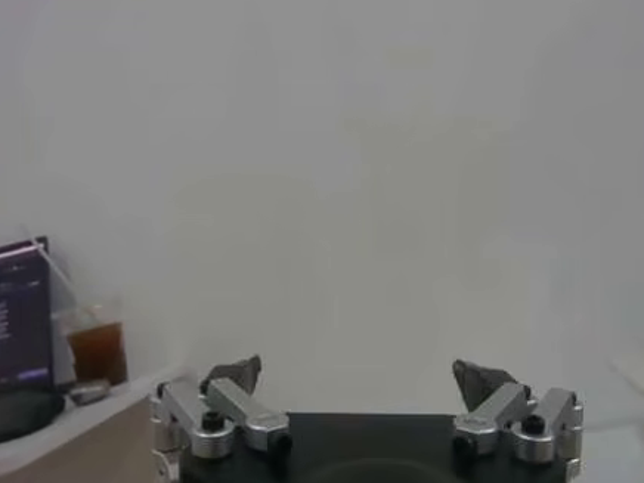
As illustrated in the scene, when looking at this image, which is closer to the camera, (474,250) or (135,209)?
(474,250)

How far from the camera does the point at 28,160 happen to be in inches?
35.00

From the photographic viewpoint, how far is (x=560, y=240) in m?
0.67

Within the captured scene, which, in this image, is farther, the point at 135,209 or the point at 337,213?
the point at 135,209

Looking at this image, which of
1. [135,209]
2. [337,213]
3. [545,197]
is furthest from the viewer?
[135,209]

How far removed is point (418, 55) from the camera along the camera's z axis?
0.72 m

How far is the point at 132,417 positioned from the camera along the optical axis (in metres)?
0.85

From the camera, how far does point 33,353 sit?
2.709ft

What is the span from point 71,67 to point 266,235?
18.29 inches

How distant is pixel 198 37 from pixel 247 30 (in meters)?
0.09

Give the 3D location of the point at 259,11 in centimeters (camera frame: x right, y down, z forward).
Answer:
(-9.9, -36.5, 77.8)

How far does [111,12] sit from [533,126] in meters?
0.72

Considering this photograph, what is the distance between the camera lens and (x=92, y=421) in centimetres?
58.9

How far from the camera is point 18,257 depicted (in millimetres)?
864

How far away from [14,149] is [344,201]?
2.031 feet

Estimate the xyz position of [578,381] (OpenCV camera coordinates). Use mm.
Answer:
(363, 198, 667)

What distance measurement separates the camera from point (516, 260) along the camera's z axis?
2.249ft

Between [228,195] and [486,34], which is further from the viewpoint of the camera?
[228,195]

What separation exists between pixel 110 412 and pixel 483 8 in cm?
75.0

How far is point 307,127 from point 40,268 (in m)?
0.52

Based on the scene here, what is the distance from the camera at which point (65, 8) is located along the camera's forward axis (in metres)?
0.86

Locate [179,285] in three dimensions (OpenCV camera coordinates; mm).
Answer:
(-237, 74, 820)

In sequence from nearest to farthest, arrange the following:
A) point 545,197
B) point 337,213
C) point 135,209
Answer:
point 545,197
point 337,213
point 135,209
